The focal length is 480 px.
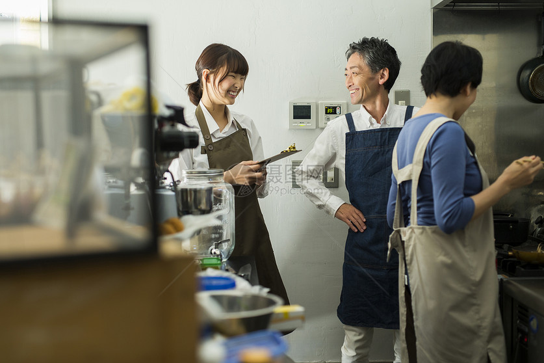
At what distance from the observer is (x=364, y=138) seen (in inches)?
78.1

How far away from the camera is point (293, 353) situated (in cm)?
250

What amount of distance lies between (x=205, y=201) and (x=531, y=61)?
6.34ft

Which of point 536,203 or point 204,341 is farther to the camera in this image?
point 536,203

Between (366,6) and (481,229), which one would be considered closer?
(481,229)

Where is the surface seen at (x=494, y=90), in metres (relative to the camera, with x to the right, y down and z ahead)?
(1.11, -0.45, 2.36)

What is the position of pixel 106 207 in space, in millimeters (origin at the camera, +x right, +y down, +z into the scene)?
(-187, 30, 539)

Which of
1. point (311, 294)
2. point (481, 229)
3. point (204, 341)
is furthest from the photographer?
point (311, 294)

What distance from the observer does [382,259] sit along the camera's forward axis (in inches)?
75.9

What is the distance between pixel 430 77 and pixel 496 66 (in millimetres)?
1209

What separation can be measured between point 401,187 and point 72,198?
1.14 metres

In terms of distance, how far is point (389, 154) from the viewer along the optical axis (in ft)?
6.38

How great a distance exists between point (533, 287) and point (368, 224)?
0.66 metres

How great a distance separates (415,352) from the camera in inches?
64.8

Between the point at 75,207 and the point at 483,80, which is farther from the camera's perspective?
the point at 483,80

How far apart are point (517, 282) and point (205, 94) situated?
54.0 inches

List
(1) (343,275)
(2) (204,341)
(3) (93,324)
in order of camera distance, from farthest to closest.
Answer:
(1) (343,275), (2) (204,341), (3) (93,324)

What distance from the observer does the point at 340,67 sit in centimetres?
239

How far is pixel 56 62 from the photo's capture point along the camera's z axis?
511 millimetres

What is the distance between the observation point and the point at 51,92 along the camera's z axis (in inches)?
19.9

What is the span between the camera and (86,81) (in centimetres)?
53

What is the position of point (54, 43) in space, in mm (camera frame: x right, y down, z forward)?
(-233, -148, 513)

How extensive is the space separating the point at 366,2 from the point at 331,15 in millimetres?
189
